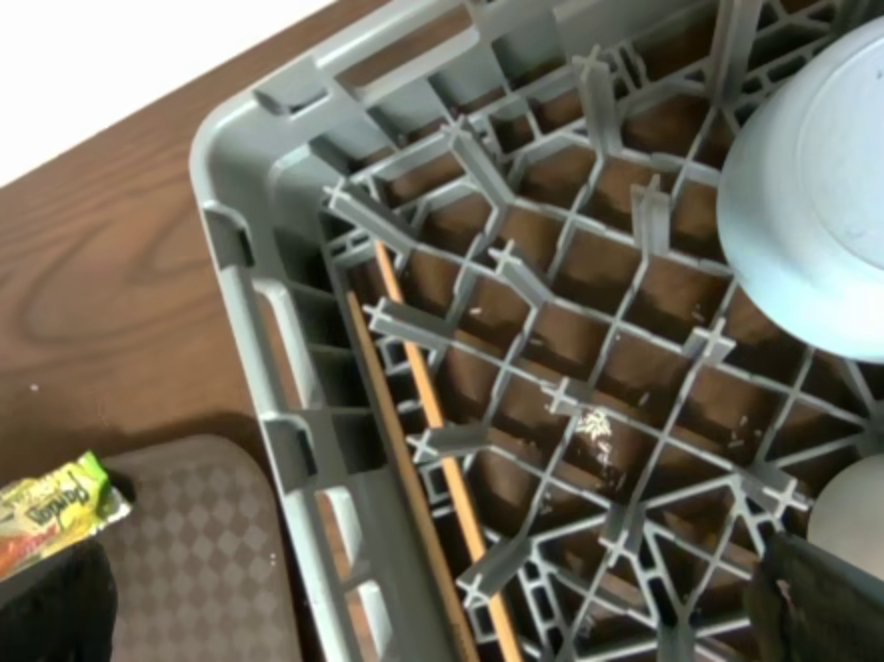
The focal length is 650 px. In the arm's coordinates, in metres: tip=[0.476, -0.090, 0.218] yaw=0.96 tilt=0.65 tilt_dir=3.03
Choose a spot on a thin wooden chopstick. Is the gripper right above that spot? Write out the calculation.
Thin wooden chopstick: pixel (511, 649)
Going straight down, the gripper lands at: (583, 492)
Error right in the picture ≈ -0.032 m
Error up in the picture ≈ -0.069 m
Picture right, in the arm's axes = (cos(yaw), sin(yaw)) = (cos(0.96), sin(0.96)) = (0.574, 0.819)
Picture up, in the arm's axes = (-sin(yaw), cos(yaw)) = (-0.819, 0.574)
Move = error right * picture right + error up * picture up = -0.032 * (0.574, 0.819) + (-0.069) * (-0.819, 0.574) = (0.038, -0.066) m
Goal = tip + move = (0.476, -0.090) + (0.038, -0.066) = (0.514, -0.156) m
Distance to move = sqrt(0.038^2 + (-0.066)^2) = 0.076 m
Lined up (within 0.02 m)? 0.076 >= 0.02, so no
